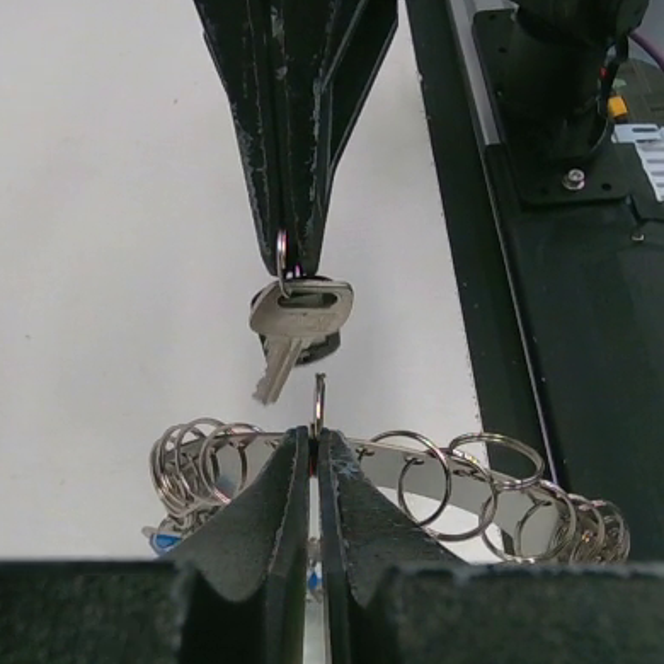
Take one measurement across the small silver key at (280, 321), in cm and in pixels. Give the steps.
Real size ≈ 1.7 cm
Edge pixels: (255, 299), (307, 345)
Apparent size = √((307 − 255)² + (345 − 299)²) = 69 px
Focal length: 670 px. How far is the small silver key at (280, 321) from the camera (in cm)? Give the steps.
Depth = focal length × real size ÷ apparent size = 670 × 1.7 ÷ 69 = 16.5 cm
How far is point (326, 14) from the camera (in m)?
0.130
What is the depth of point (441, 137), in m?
0.473
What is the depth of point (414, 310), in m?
0.398
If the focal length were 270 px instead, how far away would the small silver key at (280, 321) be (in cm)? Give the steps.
Depth = focal length × real size ÷ apparent size = 270 × 1.7 ÷ 69 = 6.7 cm
